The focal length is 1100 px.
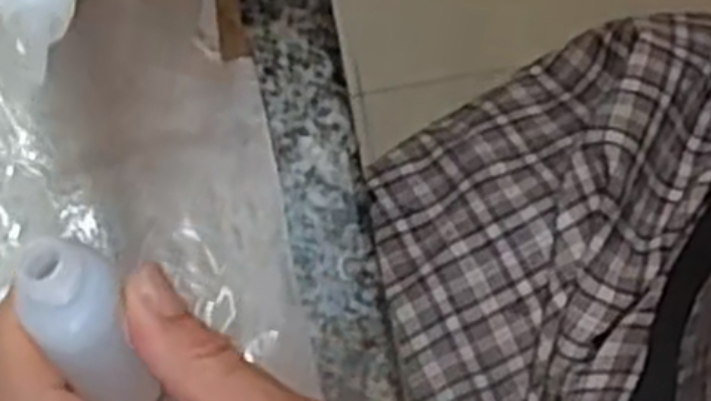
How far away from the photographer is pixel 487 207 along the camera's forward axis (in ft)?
1.340

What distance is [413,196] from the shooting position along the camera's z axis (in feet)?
1.387

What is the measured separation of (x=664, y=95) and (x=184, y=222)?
185 millimetres

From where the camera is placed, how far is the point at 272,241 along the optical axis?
0.310 meters

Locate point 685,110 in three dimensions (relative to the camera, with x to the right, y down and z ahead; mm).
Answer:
(116, -31, 415)

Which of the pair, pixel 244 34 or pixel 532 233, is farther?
pixel 532 233

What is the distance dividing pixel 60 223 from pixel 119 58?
0.174 feet

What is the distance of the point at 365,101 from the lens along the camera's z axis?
3.687 feet

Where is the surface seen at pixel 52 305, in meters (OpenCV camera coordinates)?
(-0.064, 0.022, 0.226)

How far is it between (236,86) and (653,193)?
6.56 inches

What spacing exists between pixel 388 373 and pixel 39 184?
0.114 metres

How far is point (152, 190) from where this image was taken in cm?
31.4

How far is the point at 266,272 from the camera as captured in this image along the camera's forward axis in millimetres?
310

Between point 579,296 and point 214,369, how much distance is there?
182mm

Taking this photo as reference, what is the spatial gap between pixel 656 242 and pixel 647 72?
6.0cm

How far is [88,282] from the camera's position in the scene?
22.9cm

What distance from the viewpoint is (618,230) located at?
388mm

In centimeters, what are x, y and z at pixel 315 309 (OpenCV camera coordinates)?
(-1.2, 3.1, 31.6)

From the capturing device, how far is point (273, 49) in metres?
0.334
